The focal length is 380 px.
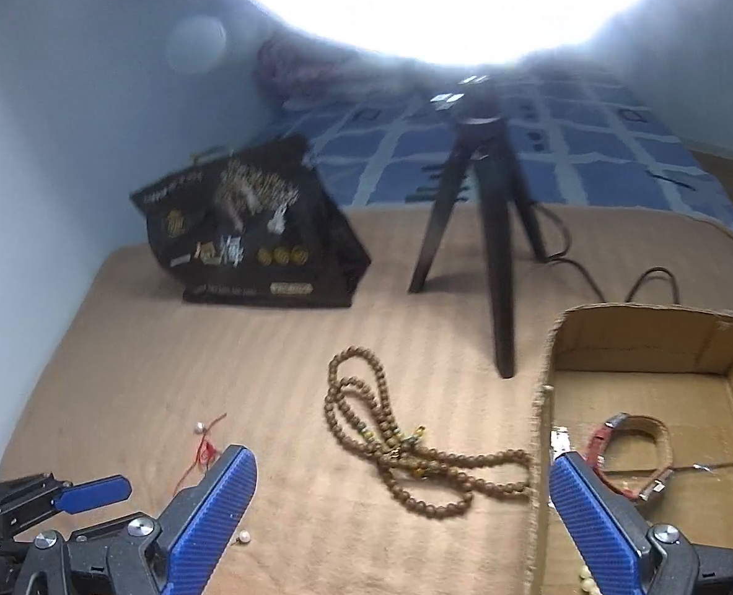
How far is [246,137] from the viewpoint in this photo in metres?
0.94

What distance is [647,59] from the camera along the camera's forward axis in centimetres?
90.9

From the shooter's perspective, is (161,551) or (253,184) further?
(253,184)

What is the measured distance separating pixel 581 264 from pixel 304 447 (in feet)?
0.96

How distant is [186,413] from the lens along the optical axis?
315 millimetres

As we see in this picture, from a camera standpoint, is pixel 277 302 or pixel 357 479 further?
pixel 277 302

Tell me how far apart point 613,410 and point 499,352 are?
94 mm

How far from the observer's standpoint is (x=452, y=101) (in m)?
0.20

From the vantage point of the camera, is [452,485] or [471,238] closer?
[452,485]

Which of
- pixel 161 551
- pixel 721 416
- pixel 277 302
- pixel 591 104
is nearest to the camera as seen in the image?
pixel 161 551

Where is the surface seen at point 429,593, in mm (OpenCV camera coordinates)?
(33, 169, 168)

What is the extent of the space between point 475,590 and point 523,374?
15.7 centimetres

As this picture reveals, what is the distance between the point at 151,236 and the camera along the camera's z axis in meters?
0.39

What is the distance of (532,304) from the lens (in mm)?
303

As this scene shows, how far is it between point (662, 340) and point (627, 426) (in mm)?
66

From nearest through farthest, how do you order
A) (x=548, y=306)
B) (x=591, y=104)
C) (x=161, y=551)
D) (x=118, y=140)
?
(x=161, y=551), (x=548, y=306), (x=118, y=140), (x=591, y=104)

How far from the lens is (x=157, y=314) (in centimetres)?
44.1

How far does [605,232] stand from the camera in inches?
13.38

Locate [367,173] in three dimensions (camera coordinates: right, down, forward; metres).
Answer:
(0.000, -0.195, 0.575)

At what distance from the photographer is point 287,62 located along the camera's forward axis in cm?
87.2

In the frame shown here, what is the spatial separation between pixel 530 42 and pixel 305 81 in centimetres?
92.0

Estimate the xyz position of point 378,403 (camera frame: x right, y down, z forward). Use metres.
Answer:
(0.008, 0.079, 0.274)

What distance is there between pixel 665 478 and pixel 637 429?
46 mm
